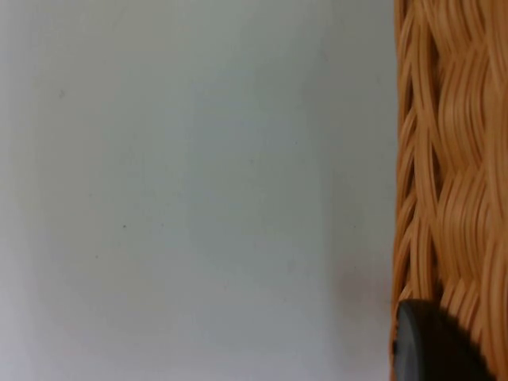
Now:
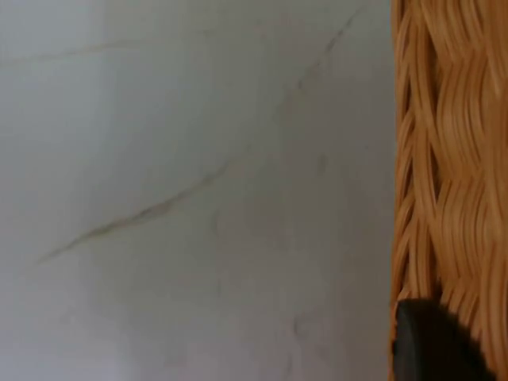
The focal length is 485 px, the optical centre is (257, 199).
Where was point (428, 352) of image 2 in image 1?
on the gripper
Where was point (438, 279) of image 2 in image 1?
moved
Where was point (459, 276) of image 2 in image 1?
moved
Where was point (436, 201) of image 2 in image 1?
moved
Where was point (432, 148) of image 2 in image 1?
moved
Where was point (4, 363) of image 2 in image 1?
out of view
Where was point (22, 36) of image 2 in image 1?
out of view
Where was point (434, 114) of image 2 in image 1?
moved
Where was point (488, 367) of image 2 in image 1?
on the gripper
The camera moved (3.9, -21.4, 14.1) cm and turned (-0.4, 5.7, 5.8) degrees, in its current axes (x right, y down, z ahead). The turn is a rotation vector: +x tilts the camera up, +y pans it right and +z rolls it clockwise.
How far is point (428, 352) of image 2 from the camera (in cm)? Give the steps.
In image 1: it moves with the camera, so can't triangulate
Depth ≈ 11.6 cm
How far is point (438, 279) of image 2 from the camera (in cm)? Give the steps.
In image 1: it moved, so can't triangulate
Depth ≈ 13.7 cm
